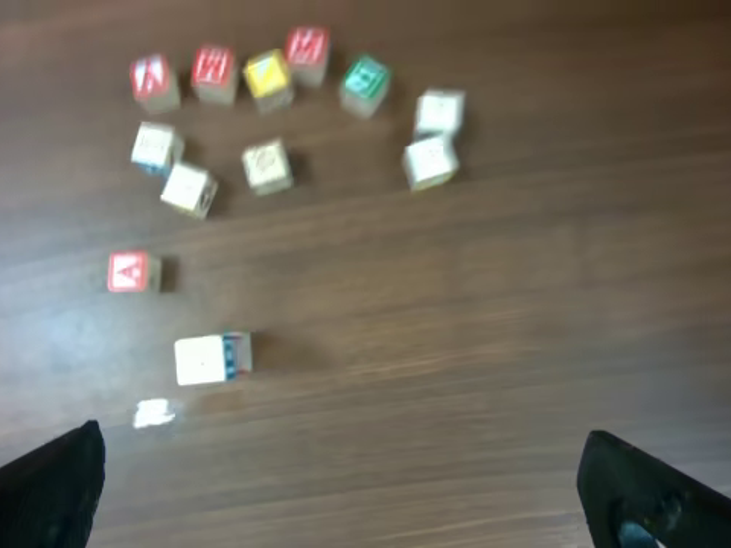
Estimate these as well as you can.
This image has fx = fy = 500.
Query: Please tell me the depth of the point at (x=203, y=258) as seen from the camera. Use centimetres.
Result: 41.4
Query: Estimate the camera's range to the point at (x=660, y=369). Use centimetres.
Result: 40.3
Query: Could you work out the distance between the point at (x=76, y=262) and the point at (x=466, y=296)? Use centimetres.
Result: 33.3
